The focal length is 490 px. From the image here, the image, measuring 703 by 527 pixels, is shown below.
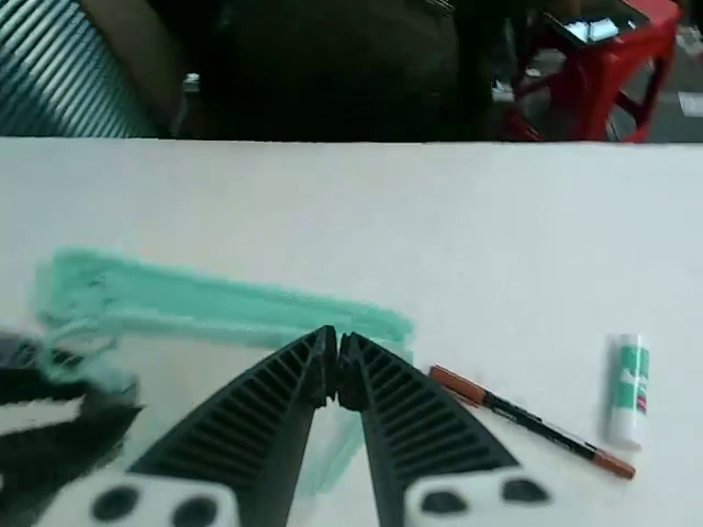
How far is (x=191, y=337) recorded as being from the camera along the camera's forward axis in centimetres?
38.2

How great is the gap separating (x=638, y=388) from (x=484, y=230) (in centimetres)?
16.4

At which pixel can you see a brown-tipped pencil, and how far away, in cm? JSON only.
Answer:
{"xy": [526, 424], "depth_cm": 32.6}

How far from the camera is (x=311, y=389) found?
0.12 metres

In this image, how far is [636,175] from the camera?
0.44 metres

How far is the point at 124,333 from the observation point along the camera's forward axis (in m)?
0.39

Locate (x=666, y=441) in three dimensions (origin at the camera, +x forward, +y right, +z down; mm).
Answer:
(324, 199, 116)

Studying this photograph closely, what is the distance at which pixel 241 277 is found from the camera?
40.8 centimetres

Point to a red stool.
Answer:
(593,56)

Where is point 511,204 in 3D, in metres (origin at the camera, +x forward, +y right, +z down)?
(0.432, 0.130, -0.052)

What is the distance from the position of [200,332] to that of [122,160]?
212mm

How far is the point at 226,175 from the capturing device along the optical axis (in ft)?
1.53

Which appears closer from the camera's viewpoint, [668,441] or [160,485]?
[160,485]

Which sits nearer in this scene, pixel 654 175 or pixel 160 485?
pixel 160 485

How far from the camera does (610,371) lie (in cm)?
35.0

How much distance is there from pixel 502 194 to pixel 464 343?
147 mm

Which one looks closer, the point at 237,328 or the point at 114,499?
the point at 114,499

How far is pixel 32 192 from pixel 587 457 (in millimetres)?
517

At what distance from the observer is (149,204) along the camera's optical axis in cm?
45.2

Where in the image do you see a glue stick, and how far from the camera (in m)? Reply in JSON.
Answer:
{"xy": [628, 390], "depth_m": 0.325}
